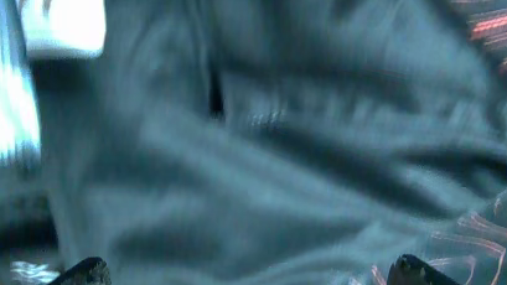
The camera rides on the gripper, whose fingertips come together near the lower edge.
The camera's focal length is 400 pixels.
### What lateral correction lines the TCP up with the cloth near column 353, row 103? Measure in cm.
right by 3.9

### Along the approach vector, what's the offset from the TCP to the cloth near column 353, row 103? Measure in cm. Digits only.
6.9

